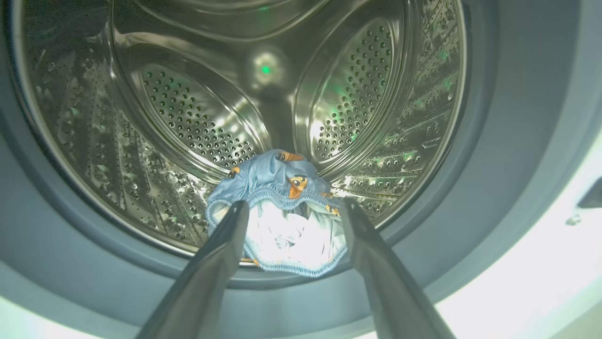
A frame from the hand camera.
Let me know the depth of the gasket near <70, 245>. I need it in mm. 162 millimetres.
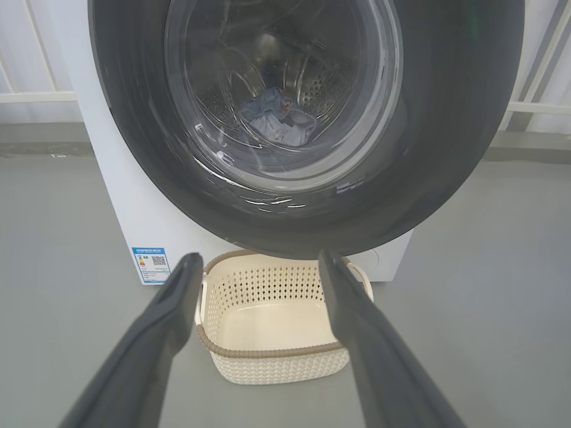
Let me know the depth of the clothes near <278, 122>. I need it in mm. 560 millimetres.
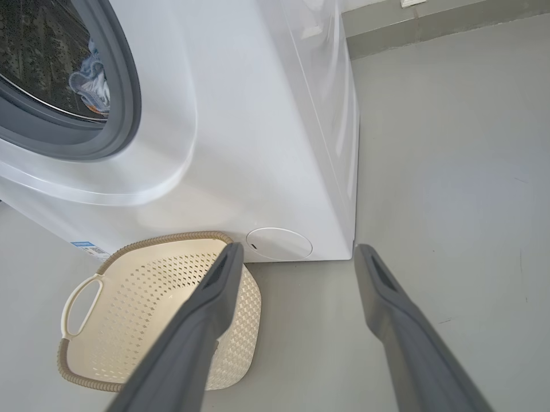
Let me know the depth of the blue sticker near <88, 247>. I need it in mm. 608 millimetres.
